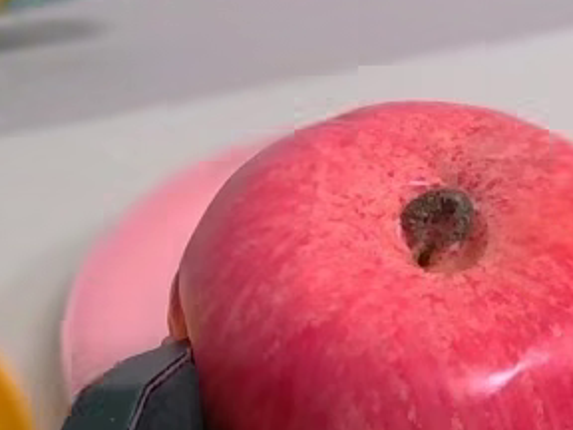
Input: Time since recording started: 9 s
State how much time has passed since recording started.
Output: 9 seconds have passed since recording started.
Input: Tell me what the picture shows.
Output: A close-up of a pinkish-red apple with a dark gripper finger beside it and a round pink object behind it on a pale surface.
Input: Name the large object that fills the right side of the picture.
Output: It is an apple.
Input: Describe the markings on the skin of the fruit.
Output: The skin is pinkish red with fine pale streaks and mottling, plus small dark specks near the hollow at the top.
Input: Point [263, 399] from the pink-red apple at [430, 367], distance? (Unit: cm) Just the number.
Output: 1.9
